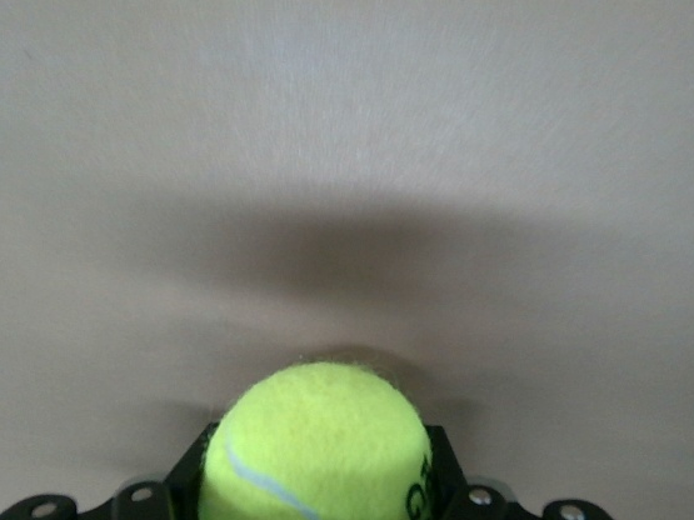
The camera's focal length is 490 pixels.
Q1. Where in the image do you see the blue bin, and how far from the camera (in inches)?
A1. I can't tell, because I don't see any blue bin.

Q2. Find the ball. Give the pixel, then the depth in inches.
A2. column 314, row 468, 4.9 in

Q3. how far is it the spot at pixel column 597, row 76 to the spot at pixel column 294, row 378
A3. Approximately 5.2 in

